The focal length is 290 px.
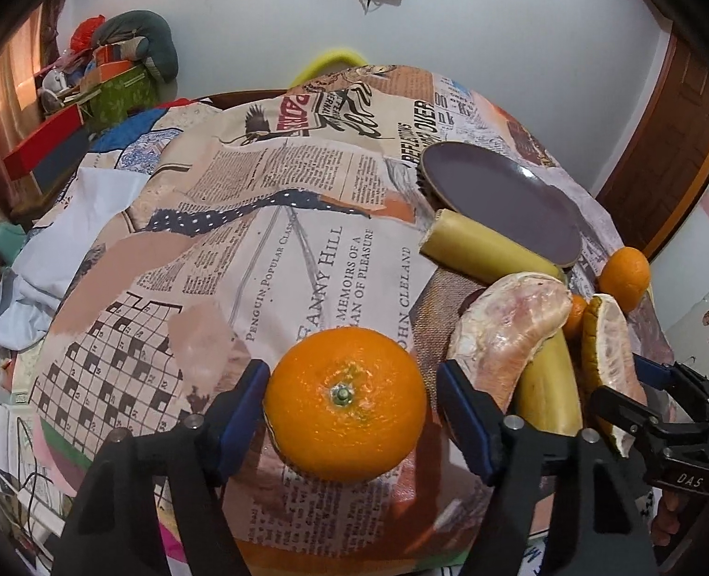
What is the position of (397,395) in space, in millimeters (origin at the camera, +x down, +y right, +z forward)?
(36, 14, 90)

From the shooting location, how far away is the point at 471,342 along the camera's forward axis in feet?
0.428

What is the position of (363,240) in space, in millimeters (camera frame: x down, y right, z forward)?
(-31, 6, 183)

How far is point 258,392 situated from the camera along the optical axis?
0.093 metres

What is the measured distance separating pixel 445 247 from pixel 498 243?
38 mm

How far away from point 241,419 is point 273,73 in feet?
5.129

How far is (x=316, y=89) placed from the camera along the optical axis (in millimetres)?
520

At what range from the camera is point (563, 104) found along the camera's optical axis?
3.805 feet

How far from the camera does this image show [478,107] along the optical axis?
524mm

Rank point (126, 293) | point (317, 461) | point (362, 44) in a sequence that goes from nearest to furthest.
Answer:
1. point (317, 461)
2. point (126, 293)
3. point (362, 44)

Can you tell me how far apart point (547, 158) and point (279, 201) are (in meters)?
0.559

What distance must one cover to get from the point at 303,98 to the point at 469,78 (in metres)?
1.358

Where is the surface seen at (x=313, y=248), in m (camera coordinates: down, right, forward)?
(-0.024, -0.025, 0.173)

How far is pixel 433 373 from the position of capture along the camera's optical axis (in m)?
0.137

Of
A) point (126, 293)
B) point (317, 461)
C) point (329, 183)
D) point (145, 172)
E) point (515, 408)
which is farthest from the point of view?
point (145, 172)

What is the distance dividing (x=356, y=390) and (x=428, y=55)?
62.64 inches

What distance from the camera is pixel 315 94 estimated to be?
0.358 m

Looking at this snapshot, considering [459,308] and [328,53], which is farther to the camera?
[328,53]

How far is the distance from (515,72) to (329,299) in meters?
1.766

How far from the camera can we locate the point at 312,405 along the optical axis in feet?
0.283

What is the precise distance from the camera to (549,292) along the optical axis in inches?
5.09

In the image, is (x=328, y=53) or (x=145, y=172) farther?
(x=328, y=53)

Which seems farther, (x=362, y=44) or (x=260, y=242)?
(x=362, y=44)
